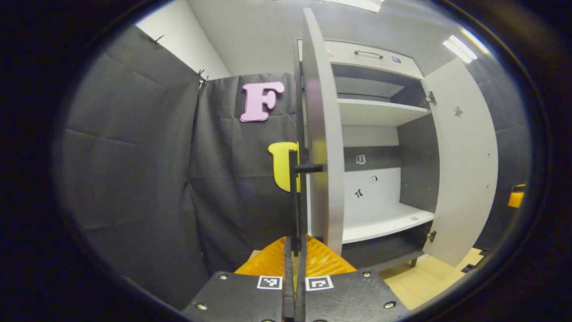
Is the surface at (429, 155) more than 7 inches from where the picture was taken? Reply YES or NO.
YES.
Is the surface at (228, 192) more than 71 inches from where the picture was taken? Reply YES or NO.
NO.
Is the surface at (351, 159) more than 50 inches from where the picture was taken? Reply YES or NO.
NO.
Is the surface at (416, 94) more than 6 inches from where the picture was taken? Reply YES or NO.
YES.
